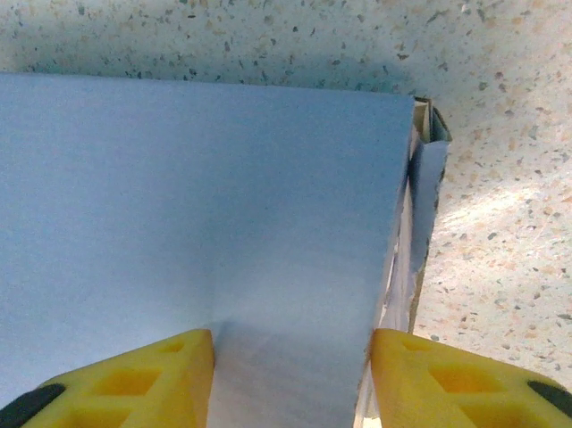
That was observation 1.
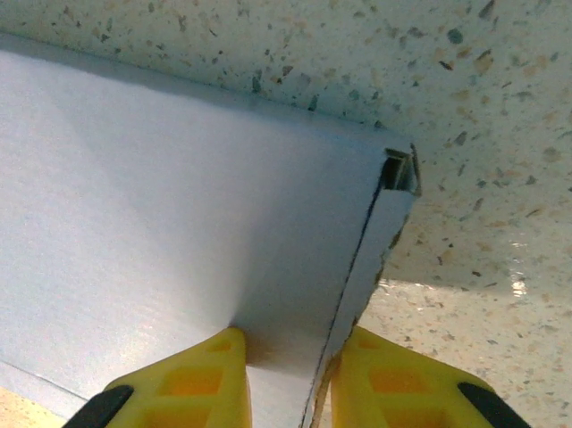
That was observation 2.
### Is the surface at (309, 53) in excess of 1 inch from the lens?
Yes

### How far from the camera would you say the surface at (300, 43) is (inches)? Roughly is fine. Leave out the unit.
3

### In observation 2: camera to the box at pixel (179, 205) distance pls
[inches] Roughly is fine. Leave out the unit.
3

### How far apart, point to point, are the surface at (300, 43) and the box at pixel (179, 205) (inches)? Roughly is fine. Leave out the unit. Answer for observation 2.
2

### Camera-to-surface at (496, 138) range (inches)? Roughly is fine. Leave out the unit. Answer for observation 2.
3

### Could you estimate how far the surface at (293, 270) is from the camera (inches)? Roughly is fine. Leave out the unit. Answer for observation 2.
3

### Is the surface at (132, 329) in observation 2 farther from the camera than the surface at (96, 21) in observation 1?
No

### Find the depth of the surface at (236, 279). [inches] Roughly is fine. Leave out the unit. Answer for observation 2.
3

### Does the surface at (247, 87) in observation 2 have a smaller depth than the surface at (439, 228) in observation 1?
Yes

